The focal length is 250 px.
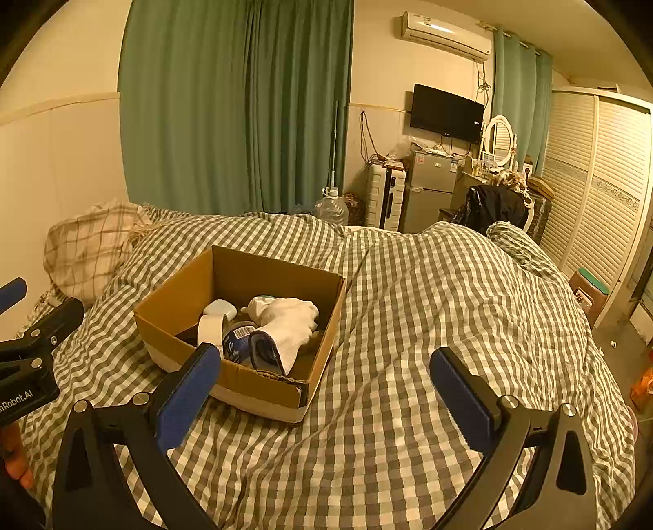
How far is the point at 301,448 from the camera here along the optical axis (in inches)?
8.25

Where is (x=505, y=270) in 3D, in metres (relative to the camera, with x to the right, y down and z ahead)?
(0.320, -0.007, 0.366)

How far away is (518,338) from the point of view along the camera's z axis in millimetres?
269

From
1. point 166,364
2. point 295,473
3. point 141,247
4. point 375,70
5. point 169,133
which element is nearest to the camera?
point 295,473

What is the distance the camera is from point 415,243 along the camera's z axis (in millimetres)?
480

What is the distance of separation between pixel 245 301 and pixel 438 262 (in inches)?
13.15

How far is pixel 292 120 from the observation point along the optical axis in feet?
6.543

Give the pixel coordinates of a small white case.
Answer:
(220, 309)

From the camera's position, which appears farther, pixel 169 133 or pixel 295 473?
pixel 169 133

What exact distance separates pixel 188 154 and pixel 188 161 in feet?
0.139

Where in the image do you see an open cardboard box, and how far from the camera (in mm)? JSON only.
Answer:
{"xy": [180, 285], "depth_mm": 310}

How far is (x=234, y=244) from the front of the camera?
1.626 feet

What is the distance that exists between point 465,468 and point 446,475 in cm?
1.7

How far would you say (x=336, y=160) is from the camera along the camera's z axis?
2.198 m

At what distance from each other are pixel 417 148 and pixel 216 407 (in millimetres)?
2160

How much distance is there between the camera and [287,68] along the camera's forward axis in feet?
5.654

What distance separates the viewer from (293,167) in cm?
224.6

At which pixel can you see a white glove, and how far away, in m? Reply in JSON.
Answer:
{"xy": [292, 322], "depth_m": 0.283}

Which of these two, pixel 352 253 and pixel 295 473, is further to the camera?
pixel 352 253

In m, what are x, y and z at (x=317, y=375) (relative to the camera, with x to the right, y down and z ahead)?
(-0.009, 0.104, 0.245)
